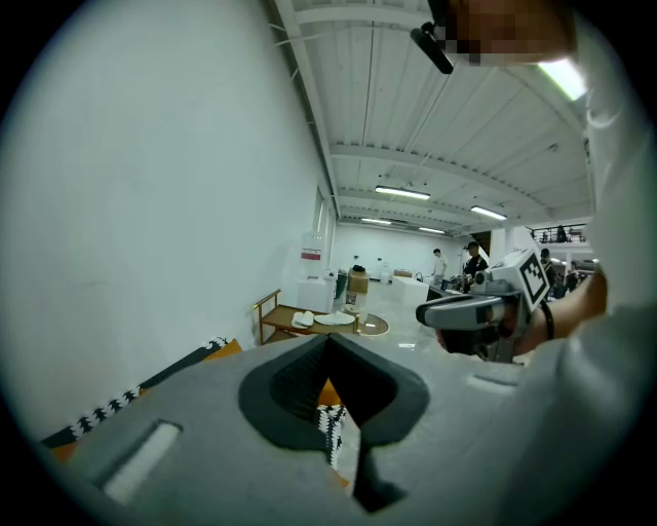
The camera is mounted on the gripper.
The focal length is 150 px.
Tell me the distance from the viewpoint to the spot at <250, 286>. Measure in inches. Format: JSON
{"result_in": 39.4}
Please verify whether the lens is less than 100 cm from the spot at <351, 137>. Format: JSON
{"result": false}
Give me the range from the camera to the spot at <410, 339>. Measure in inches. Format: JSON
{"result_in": 85.0}
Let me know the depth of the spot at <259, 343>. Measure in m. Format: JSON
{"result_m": 1.142}
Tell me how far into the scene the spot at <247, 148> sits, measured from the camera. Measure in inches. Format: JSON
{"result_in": 29.2}
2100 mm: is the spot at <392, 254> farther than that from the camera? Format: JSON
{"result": true}
